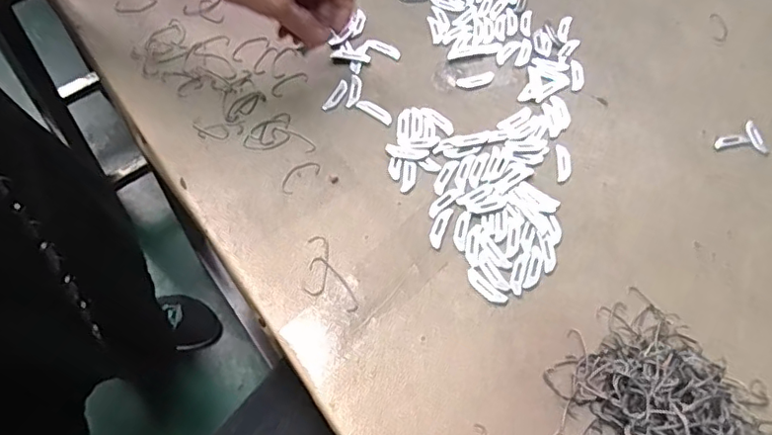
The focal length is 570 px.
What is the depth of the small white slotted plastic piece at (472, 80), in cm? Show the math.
Edges: (455, 85), (494, 76)
True size ≈ 3.6 cm
Apparent size = √((494 − 455)² + (85 − 76)²) = 40 px
Distance from the camera = focal length × true size ÷ apparent size = 570 × 3.6 ÷ 40 = 51.3 cm
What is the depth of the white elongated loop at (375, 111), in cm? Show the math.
Edges: (358, 101), (392, 121)
True size ≈ 3.4 cm
Apparent size = √((392 − 358)² + (121 − 101)²) = 39 px
Distance from the camera = focal length × true size ÷ apparent size = 570 × 3.4 ÷ 39 = 49.7 cm
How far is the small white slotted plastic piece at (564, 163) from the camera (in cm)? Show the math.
Edges: (560, 144), (562, 182)
True size ≈ 3.2 cm
Apparent size = √((562 − 560)² + (182 − 144)²) = 38 px
Distance from the camera = focal length × true size ÷ apparent size = 570 × 3.2 ÷ 38 = 48.0 cm
